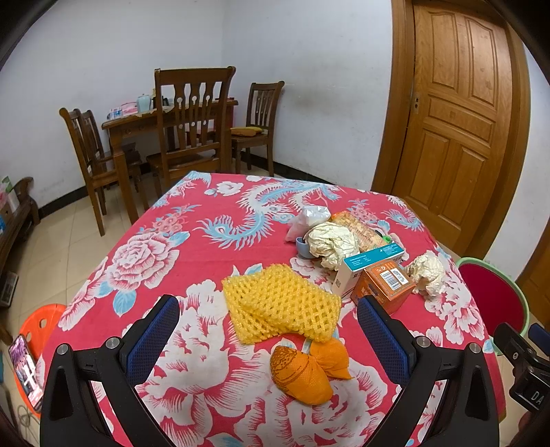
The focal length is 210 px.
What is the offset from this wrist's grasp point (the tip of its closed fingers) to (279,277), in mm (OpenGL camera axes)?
(9, -5, -68)

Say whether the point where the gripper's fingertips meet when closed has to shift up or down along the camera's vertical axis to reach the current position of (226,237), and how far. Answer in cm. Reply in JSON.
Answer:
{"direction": "up", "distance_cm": 3.1}

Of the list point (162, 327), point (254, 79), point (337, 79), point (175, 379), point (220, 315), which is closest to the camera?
point (162, 327)

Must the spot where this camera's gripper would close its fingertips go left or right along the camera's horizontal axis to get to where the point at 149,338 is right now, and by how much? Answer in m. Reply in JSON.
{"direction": "left", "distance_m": 0.050}

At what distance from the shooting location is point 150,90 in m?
1.594

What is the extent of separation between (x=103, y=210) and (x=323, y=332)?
1.886m

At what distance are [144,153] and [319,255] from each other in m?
2.367

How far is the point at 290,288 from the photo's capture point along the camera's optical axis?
0.623 ft

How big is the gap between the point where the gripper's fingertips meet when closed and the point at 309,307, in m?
0.065

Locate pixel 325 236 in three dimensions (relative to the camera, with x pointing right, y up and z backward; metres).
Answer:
(0.061, -0.001, -0.231)

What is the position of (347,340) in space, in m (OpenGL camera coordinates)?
(0.075, -0.103, -0.179)

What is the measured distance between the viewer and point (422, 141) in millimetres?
1130

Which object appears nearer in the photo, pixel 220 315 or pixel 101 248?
pixel 220 315

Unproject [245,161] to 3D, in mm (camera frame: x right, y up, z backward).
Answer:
(-277, 816, -2237)

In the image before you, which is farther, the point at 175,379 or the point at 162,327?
the point at 175,379

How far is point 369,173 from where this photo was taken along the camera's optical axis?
53.06 inches

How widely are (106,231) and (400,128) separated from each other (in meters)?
2.195

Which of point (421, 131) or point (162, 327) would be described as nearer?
point (162, 327)

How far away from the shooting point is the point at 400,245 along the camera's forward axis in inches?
12.08

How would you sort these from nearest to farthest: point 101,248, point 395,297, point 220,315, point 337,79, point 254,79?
point 395,297
point 220,315
point 101,248
point 337,79
point 254,79

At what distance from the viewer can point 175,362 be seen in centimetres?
15.1

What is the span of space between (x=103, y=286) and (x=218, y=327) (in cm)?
16.6

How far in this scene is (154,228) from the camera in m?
0.312

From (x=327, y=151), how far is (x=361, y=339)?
1592mm

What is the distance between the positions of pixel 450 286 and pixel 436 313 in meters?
0.074

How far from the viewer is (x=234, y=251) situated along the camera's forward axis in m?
0.279

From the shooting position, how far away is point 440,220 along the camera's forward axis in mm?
1206
